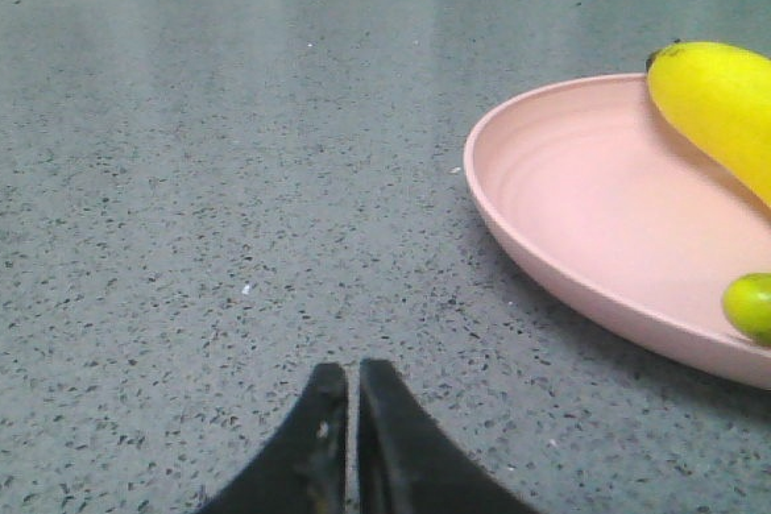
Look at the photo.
1. From the camera's view, does the banana at (708, 86) add to the count of things on the gripper's left side?
No
2. Assuming grippers parked at each side edge of the image and the closer one picks things up, will the right gripper pick up the banana at (708, 86)?
Yes
3. Which side of the pink plate at (617, 215) do I nudge, right or left, so it ends up closer to the middle of the image?
Right
